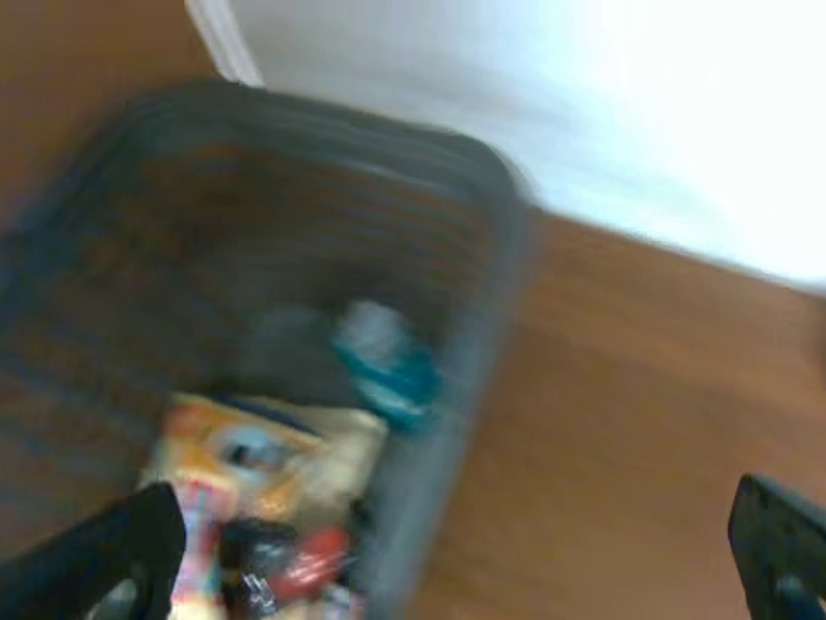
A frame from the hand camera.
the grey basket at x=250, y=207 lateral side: left
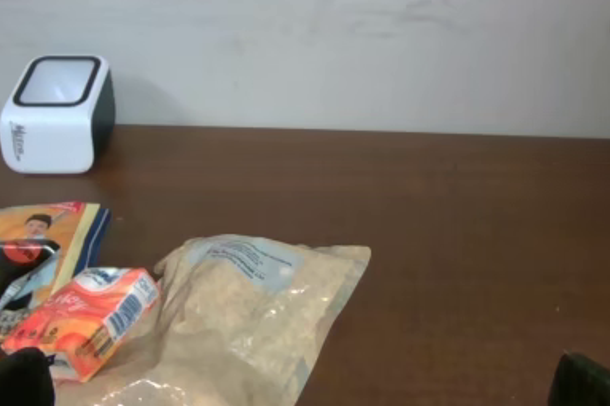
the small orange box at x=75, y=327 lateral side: left
